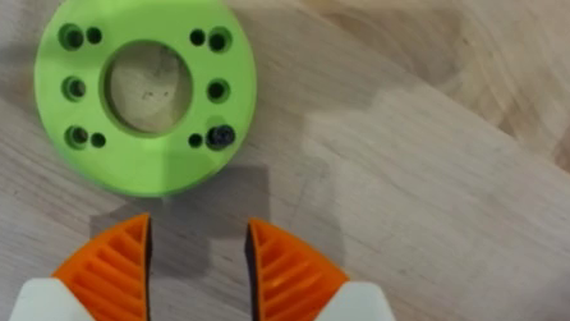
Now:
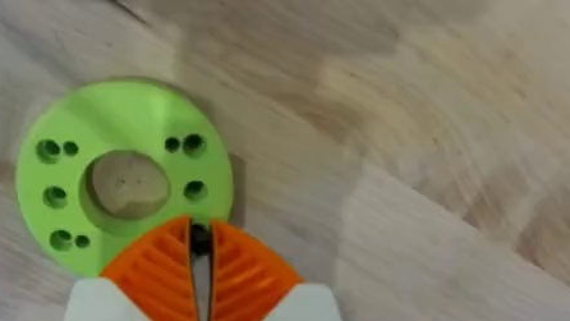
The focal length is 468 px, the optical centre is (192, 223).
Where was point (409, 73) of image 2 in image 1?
out of view
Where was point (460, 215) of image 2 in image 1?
[495, 123]
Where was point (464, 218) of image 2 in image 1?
[500, 126]
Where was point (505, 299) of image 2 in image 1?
[547, 218]
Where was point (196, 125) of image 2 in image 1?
[222, 17]
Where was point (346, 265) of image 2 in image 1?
[381, 182]
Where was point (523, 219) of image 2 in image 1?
[559, 126]
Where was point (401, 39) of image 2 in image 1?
out of view
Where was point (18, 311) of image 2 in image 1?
[41, 243]
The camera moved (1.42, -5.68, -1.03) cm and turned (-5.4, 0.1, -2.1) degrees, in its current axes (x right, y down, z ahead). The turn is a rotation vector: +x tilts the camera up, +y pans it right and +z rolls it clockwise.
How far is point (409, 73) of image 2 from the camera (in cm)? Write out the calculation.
Match in image 1: out of view, so can't triangulate
Depth ~ 19.2 cm
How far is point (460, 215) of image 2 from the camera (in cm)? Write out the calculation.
Match in image 1: (495, 123)
Lens distortion: small
Without the rotation = (495, 123) rotated by (5.4, -0.1, 2.1) degrees = (505, 88)
Shift in y = 88 - 215 = -127 px
Pixels from centre = 88 - 223 = -135 px
Depth = (focal length * move down - pixels from centre * move ahead) / shift = (468 * (-5.68) - (-135) * (-1.03)) / (-127) = (-2658.24 - 139.05) / (-127) = -2797.29 / (-127) = 22.0 cm
